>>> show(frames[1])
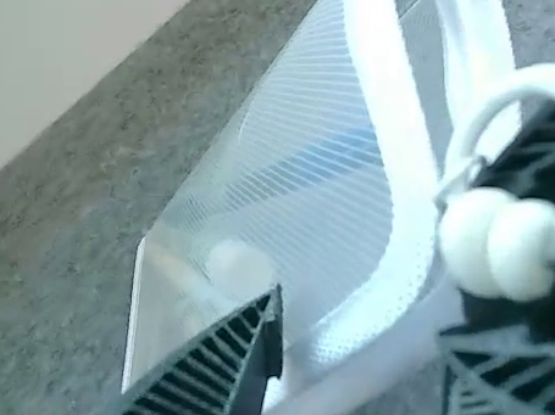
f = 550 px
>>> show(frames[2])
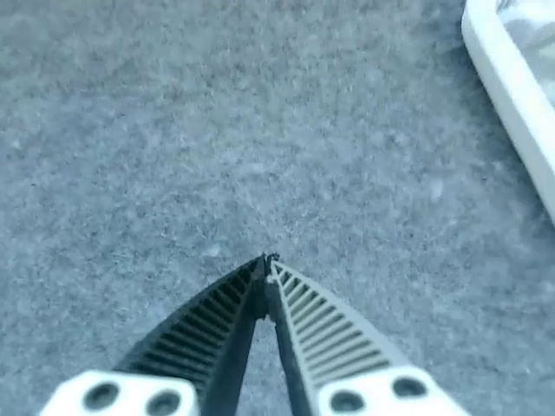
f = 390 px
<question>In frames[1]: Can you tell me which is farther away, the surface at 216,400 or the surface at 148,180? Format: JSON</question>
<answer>{"result": "surface at 148,180"}</answer>
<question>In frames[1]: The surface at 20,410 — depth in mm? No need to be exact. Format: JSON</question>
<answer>{"result_mm": 308}</answer>
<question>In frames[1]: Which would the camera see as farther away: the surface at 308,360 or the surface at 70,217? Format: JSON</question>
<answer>{"result": "surface at 70,217"}</answer>
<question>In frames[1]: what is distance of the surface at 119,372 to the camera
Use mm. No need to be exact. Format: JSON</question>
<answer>{"result_mm": 294}</answer>
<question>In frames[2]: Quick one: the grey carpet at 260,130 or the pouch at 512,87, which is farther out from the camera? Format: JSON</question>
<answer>{"result": "grey carpet"}</answer>
